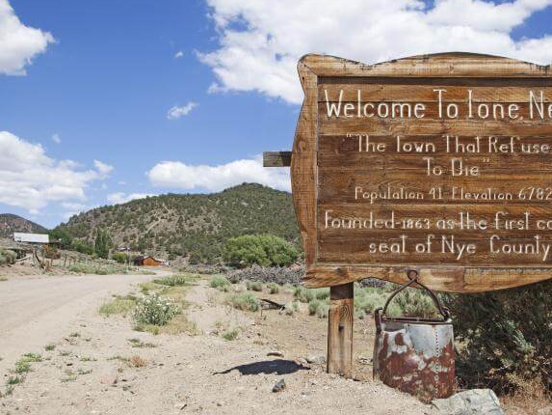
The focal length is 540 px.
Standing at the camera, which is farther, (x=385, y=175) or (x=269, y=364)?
(x=269, y=364)

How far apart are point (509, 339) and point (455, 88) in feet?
10.2

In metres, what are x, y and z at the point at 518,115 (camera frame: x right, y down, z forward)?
(2.59, -0.98, 5.58)

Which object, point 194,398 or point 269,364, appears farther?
point 269,364

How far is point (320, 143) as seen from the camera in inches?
224

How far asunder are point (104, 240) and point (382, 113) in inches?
3036

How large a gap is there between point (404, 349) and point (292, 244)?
55806 millimetres

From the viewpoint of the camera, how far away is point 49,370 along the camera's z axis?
23.6 ft

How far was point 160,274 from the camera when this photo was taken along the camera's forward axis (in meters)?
42.1

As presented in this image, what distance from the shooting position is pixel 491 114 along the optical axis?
18.3 ft

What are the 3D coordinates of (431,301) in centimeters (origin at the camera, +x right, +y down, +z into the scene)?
(346, 209, 1178)

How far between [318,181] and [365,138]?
2.24 feet

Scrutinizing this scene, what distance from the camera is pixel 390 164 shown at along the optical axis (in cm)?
560

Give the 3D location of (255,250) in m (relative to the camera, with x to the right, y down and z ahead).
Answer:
(-1.93, 4.15, 52.21)

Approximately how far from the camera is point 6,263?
29836 millimetres

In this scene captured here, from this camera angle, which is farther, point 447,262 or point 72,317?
point 72,317

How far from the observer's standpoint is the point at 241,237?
55502mm

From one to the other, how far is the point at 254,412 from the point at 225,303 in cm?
1111

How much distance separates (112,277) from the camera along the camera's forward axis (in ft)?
101

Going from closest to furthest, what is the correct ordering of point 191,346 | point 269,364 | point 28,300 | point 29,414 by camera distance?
1. point 29,414
2. point 269,364
3. point 191,346
4. point 28,300

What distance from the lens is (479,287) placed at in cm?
539

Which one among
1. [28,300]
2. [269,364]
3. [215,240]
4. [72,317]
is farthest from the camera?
[215,240]

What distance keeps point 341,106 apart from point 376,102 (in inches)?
14.7
